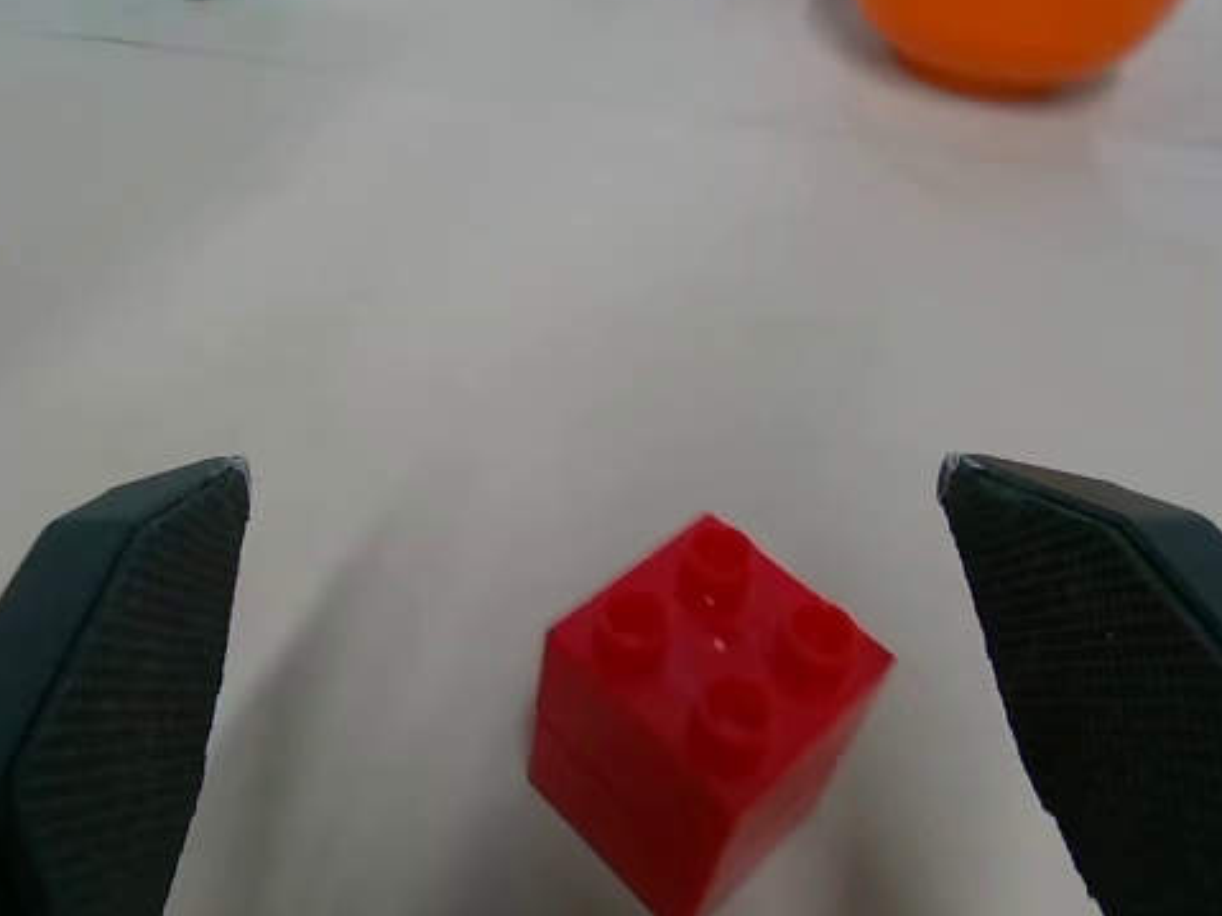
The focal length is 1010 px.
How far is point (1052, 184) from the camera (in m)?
0.253
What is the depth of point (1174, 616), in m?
0.069
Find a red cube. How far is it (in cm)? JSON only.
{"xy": [713, 677], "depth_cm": 10.8}
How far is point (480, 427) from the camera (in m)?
0.183
